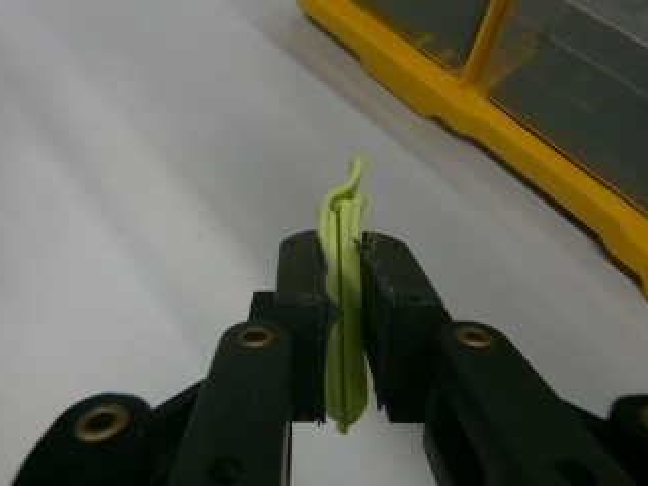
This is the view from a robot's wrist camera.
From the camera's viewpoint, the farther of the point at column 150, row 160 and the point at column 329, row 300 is the point at column 150, row 160.
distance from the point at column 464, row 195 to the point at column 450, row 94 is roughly 54 mm
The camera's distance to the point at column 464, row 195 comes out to 233 mm.
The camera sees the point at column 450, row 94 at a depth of 234 mm.
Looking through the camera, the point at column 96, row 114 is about 254 mm away.
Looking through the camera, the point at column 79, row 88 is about 264 mm away.
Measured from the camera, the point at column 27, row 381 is 181 mm away.
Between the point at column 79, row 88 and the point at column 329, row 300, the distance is 262 mm.
